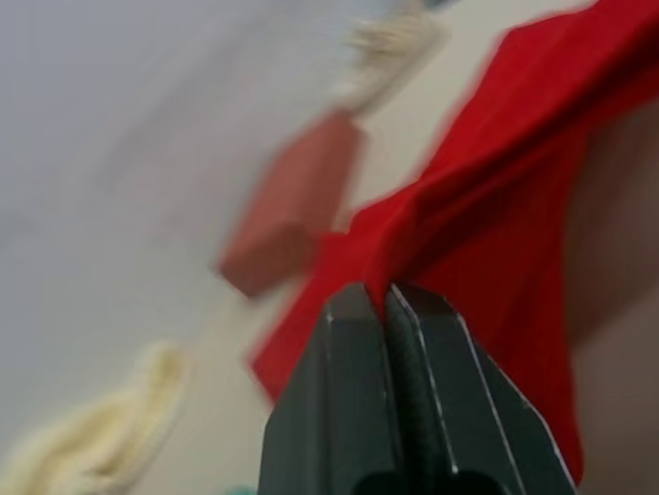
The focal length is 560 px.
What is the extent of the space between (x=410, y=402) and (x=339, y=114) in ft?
2.05

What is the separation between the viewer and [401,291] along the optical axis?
86mm

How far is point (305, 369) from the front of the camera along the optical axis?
0.230ft

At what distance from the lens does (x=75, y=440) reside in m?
0.50

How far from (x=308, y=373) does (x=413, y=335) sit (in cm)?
1.5

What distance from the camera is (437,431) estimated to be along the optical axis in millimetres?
61

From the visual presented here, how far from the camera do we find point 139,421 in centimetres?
51.9

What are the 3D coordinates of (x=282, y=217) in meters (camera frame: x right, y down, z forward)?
(-0.045, -0.028, 0.522)

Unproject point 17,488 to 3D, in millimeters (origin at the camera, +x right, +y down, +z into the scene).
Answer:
(-275, 212, 473)

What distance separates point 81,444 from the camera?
497mm

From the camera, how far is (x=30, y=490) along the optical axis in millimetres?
467

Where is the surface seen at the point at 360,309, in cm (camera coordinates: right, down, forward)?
(0.4, 0.9, 7.7)

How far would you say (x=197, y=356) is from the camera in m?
0.60

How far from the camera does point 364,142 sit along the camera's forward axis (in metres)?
0.65
